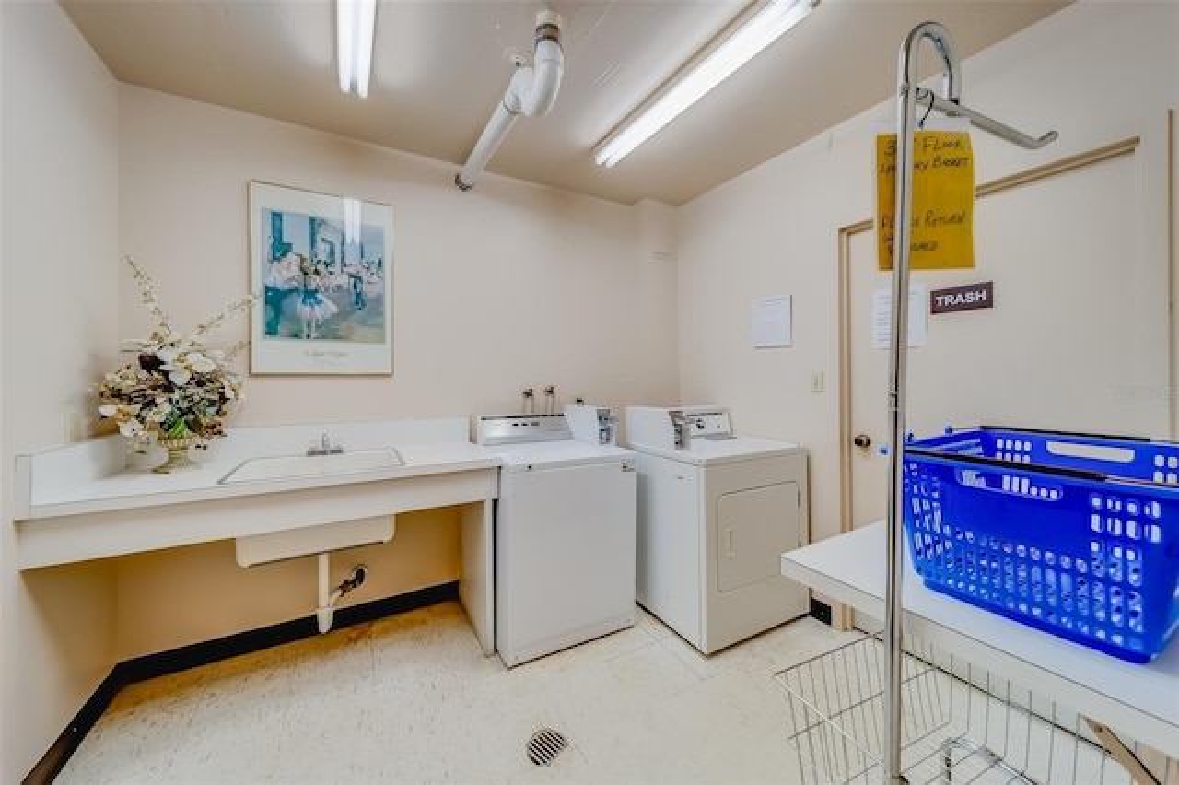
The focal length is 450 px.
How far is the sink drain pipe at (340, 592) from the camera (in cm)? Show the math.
Edges: (326, 555), (321, 634)
Physical size ≈ 36.6 cm
Apparent size = sqrt((326 - 321)^2 + (634 - 555)^2) = 79 px
Depth = focal length * physical size / apparent size = 450 * 36.6 / 79 = 208.5 cm
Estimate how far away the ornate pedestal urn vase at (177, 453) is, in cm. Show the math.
Edges: (155, 467), (196, 467)
Physical size ≈ 16.8 cm
Apparent size = 196 - 155 = 41 px
Depth = focal length * physical size / apparent size = 450 * 16.8 / 41 = 184.4 cm
